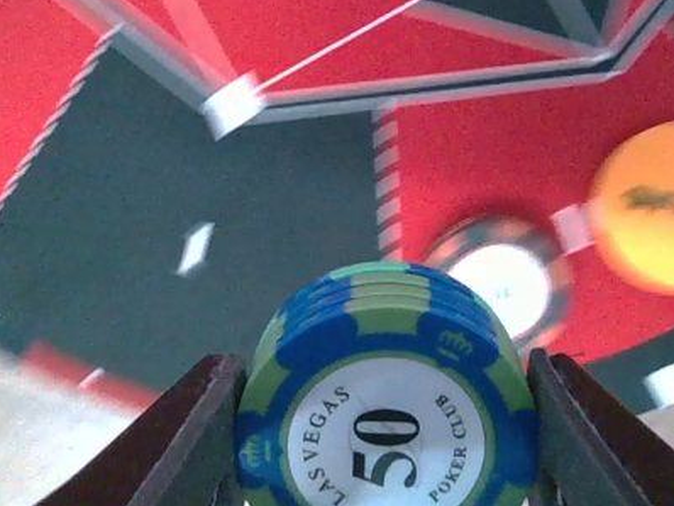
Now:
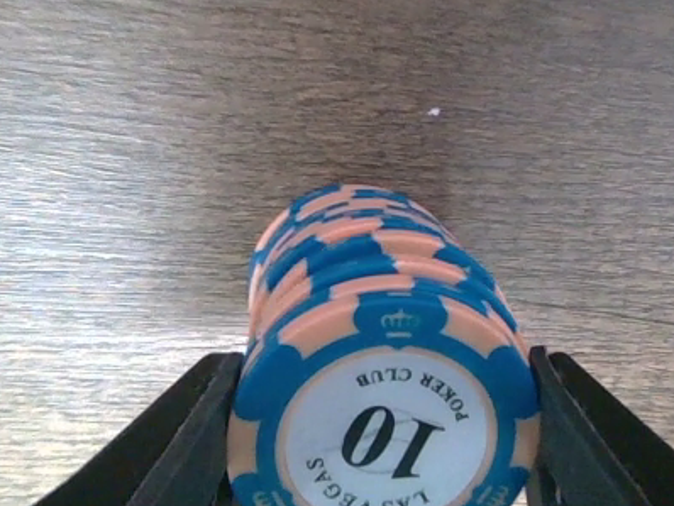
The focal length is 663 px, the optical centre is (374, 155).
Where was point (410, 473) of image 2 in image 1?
moved
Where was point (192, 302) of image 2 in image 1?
out of view
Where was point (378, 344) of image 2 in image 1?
moved
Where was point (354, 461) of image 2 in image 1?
moved
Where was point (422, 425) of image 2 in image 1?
moved
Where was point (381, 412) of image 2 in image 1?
moved
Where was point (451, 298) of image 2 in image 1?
moved
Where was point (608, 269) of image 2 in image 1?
out of view
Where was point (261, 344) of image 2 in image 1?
moved
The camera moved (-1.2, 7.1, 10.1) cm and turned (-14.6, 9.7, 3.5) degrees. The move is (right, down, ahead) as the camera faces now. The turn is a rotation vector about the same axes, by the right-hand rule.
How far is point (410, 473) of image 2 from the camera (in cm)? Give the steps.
Match in image 1: it moved, so can't triangulate
Depth by eye: about 8.4 cm
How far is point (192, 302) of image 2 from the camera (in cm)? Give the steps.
Match in image 1: out of view, so can't triangulate
Depth by eye: about 12.8 cm
